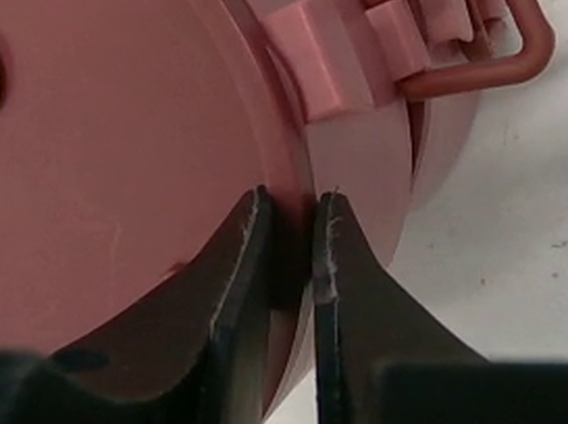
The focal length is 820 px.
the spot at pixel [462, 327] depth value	29 cm
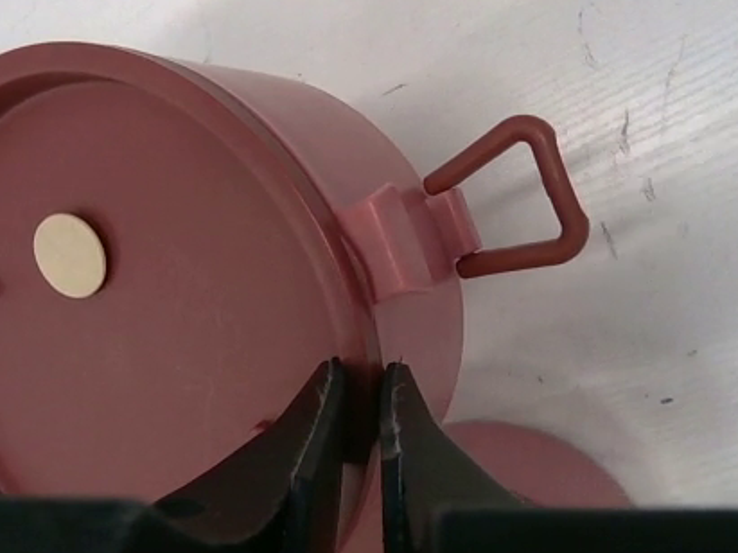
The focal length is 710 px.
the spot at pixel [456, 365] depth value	20 cm
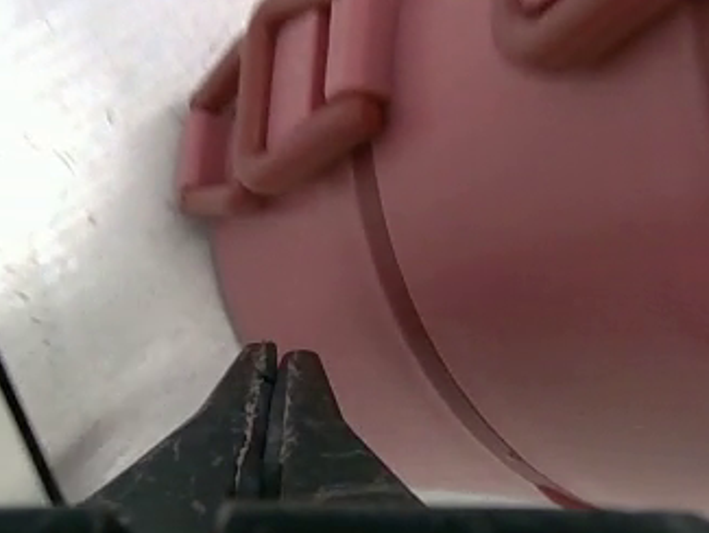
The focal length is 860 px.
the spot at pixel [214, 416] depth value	11 cm
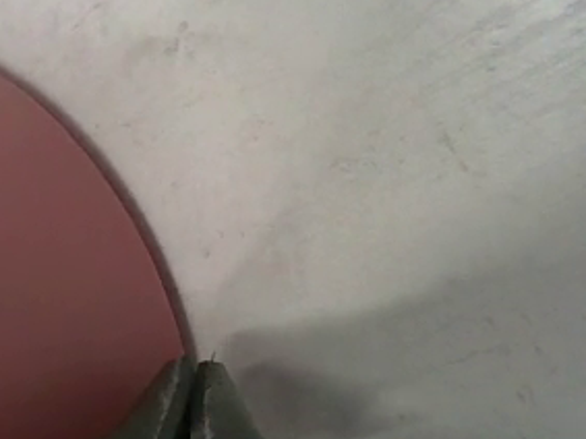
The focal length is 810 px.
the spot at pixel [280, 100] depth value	14 cm
